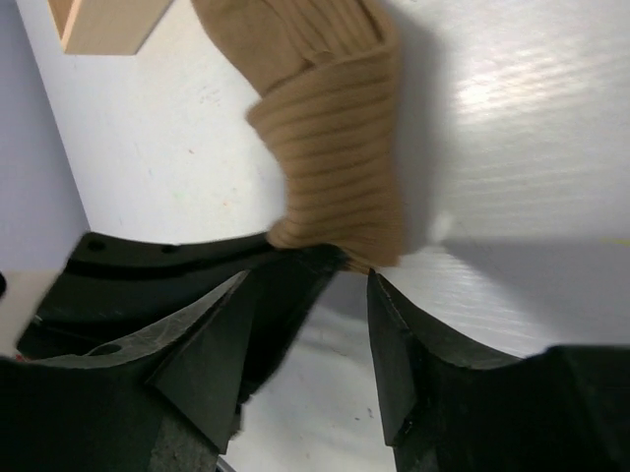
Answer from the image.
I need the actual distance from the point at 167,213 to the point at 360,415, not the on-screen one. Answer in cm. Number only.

26.1

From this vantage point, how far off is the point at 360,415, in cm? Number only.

23.0

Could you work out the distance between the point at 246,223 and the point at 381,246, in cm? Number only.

13.4

